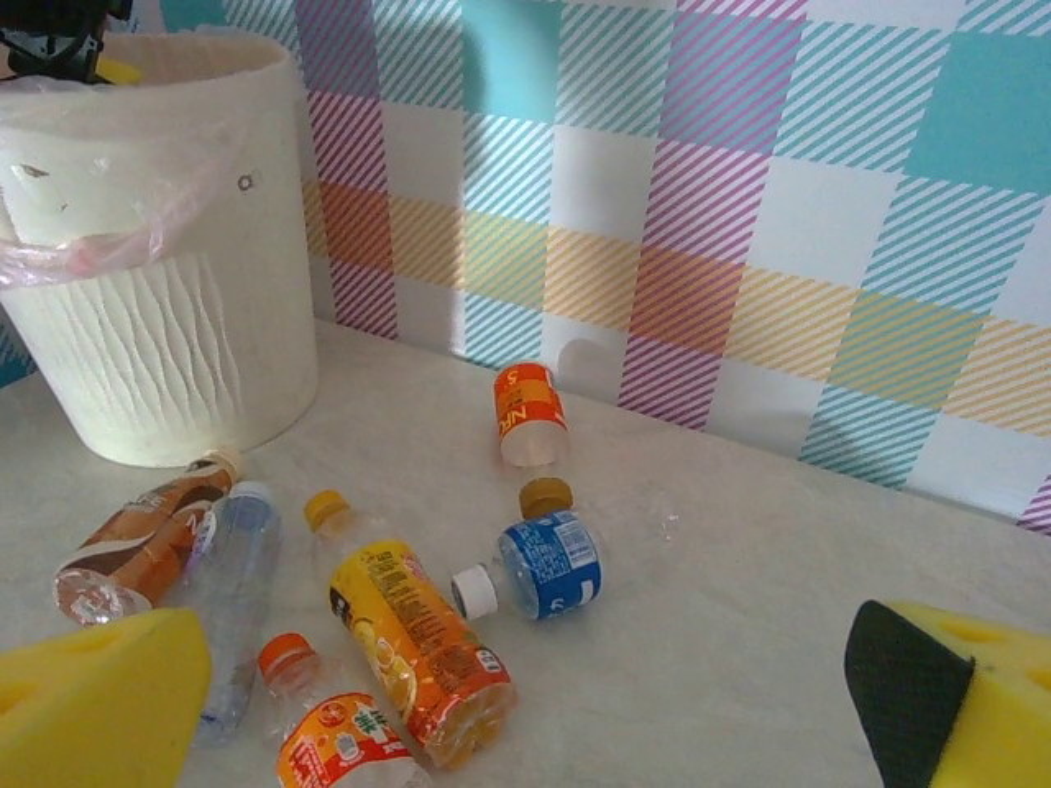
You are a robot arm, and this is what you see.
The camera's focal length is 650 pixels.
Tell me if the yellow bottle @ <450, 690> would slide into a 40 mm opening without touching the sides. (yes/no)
No.

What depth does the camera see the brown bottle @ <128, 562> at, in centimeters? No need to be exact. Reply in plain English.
The brown bottle @ <128, 562> lies at roughly 40 cm from the camera.

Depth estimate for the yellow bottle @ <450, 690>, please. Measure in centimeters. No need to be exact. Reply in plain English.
Along the camera's viewing axis, the yellow bottle @ <450, 690> is 33 cm out.

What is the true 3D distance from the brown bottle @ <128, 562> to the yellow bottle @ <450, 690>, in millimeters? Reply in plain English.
The distance of the brown bottle @ <128, 562> from the yellow bottle @ <450, 690> is about 221 mm.

